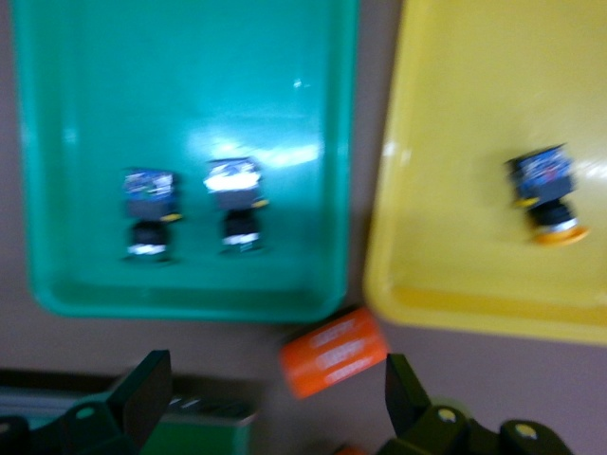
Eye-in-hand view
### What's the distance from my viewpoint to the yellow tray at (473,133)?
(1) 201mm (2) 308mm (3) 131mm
(2)

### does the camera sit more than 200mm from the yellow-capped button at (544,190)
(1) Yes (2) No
(1)

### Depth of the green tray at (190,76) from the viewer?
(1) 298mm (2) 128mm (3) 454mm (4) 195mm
(1)

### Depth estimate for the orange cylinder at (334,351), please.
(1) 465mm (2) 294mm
(2)

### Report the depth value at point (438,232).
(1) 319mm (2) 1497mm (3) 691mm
(1)

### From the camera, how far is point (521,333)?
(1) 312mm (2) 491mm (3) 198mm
(1)

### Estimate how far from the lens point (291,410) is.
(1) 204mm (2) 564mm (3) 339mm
(3)

